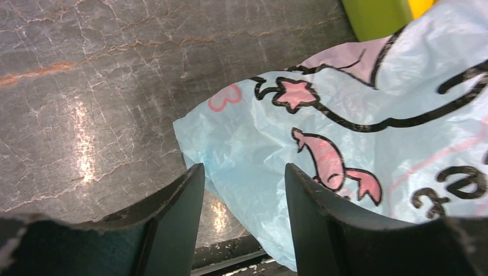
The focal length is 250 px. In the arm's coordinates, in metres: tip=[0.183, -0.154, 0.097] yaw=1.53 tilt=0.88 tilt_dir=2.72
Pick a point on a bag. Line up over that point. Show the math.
Bag: pixel (345, 144)
Where the gripper would land: (222, 159)
Gap right in the image ≈ 0.071 m
Gap up in the image ≈ 0.013 m
Image right, in the arm's axes = (cos(yaw), sin(yaw)) = (cos(1.53), sin(1.53)) = (0.041, 0.999)
Image up, in the arm's axes = (-sin(yaw), cos(yaw)) = (-0.999, 0.041)
Move = gap right × image right + gap up × image up = 0.071 × (0.041, 0.999) + 0.013 × (-0.999, 0.041) = (-0.010, 0.071) m
Target = tip + move = (0.183, -0.154) + (-0.010, 0.071) = (0.173, -0.083) m
Distance to move = √((-0.010)² + 0.071²) = 0.072 m
Lined up to begin with (within 0.02 m)? 0.072 ≥ 0.02, so no
